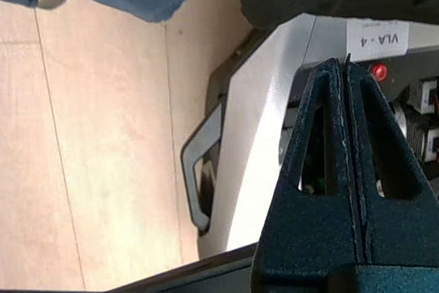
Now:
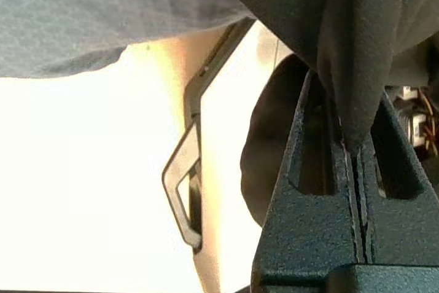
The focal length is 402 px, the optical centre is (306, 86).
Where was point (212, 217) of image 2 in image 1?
[223, 199]
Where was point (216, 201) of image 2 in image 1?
[230, 183]
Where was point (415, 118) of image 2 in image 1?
[431, 132]
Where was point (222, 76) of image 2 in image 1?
[254, 59]
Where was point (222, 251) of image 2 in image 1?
[227, 237]
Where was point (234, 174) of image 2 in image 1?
[251, 159]
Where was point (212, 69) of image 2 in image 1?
[245, 52]
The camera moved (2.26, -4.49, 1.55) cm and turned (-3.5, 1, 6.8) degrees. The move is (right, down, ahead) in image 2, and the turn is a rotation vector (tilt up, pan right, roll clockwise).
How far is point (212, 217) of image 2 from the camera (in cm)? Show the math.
Match in image 1: (223, 199)
Lens distortion: small
With the camera's turn undone = (223, 199) rotated by (3.5, -1, -6.8) degrees = (229, 183)
Parallax in y = 183 - 217 = -34 px
Pixels from centre = 183 - 86 = 97 px
Depth = (focal length · move down - pixels from centre · move ahead) / parallax = (402 · (-4.49) - 97 · 1.55) / (-34) = (-1804.98 - 150.35) / (-34) = -1955.33 / (-34) = 57.5 cm
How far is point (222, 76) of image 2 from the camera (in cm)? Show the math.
Match in image 1: (254, 59)
Lens distortion: small
With the camera's turn undone = (254, 59) rotated by (3.5, -1, -6.8) degrees = (242, 41)
Parallax in y = 41 - 76 = -35 px
Pixels from centre = 41 - 86 = -45 px
Depth = (focal length · move down - pixels from centre · move ahead) / parallax = (402 · (-4.49) - (-45) · 1.55) / (-35) = (-1804.98 - (-69.75)) / (-35) = -1735.23 / (-35) = 49.6 cm
